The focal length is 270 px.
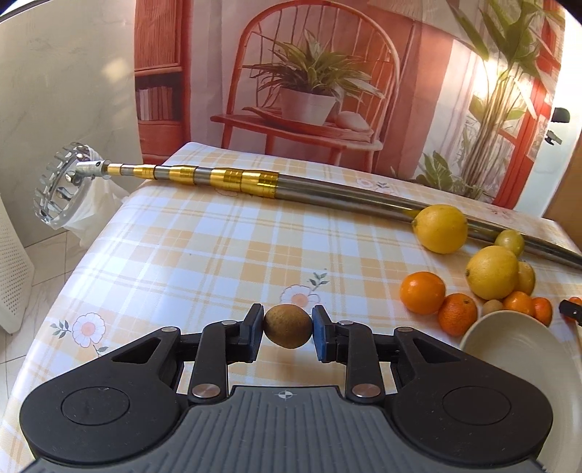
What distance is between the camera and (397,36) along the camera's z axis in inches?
18.02

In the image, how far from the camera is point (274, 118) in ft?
2.172

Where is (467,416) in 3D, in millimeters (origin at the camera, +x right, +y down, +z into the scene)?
(42, 39, 43)

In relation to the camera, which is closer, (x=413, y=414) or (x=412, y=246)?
(x=413, y=414)

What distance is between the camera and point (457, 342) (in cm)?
18.8

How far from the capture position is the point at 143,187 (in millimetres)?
312

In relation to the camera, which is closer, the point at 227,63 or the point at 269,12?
the point at 269,12

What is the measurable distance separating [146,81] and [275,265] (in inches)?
29.00

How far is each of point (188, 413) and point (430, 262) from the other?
0.278m

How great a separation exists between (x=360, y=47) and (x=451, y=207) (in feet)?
1.618

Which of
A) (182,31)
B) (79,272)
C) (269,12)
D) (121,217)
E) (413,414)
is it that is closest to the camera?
(413,414)

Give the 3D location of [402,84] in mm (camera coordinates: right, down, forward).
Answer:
(287, -398, 540)

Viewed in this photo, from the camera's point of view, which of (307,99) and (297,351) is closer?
(297,351)

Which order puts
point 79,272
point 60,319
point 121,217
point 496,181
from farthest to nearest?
point 496,181, point 121,217, point 79,272, point 60,319

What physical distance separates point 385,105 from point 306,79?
208 millimetres

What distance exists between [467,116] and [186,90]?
76.6cm

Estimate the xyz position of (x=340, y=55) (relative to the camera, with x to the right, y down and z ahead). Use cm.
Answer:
(13.0, -45.3, 52.2)

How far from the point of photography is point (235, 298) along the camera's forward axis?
0.205 meters

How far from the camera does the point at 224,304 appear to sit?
0.199m

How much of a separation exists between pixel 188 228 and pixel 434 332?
249 millimetres

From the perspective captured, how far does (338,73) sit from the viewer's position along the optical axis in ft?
1.814

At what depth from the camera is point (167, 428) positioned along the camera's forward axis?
0.044 metres

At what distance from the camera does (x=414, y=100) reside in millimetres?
561
